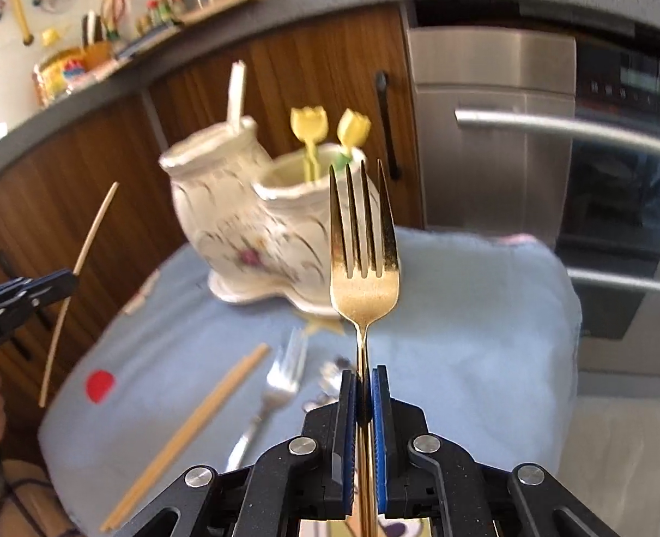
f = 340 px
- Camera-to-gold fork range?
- 140 millimetres.
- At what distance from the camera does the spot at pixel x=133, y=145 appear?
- 512 millimetres.
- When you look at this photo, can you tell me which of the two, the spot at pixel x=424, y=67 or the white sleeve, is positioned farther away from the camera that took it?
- Not in this picture.
